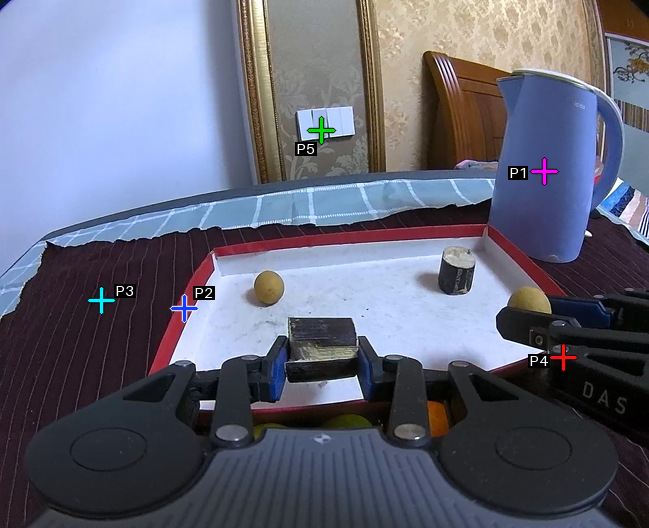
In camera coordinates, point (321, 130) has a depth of 0.807 m.
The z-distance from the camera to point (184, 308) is 0.234 m.
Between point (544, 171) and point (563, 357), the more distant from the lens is point (544, 171).
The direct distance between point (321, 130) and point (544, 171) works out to 0.663 m.
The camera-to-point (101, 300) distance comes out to 0.302 m.
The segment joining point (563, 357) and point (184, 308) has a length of 0.255 m.
